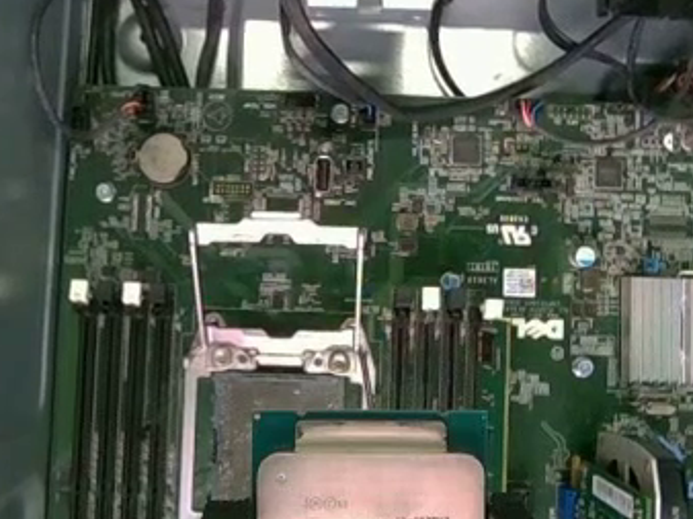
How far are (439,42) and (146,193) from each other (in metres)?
0.139

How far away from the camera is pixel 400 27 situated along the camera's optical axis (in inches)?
13.60

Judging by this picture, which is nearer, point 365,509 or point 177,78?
point 365,509

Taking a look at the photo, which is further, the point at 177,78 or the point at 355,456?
the point at 177,78

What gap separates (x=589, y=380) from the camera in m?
0.330

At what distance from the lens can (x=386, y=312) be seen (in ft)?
1.077

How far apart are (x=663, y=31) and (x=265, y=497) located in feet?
0.881

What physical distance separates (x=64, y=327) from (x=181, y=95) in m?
0.105

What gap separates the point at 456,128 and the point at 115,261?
14.8cm

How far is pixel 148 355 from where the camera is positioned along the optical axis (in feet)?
1.068

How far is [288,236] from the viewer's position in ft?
1.077

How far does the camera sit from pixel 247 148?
32.9 centimetres

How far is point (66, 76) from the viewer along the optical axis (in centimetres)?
32.2

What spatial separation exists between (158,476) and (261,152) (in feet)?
0.441

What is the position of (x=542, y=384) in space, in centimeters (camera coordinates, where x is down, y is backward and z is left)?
(4.9, -33.0, -7.8)

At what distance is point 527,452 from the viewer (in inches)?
12.96

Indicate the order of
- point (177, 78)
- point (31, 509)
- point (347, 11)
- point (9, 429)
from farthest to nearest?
point (177, 78) > point (31, 509) > point (9, 429) > point (347, 11)

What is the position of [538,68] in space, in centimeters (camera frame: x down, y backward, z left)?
(-8.2, -34.6, -8.2)

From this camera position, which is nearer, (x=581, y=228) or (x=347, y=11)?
(x=347, y=11)

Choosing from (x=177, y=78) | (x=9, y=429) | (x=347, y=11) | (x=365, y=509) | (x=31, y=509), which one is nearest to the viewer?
(x=365, y=509)

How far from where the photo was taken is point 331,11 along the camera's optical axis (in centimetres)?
25.4

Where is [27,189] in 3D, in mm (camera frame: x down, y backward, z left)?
(-25, -292, 116)
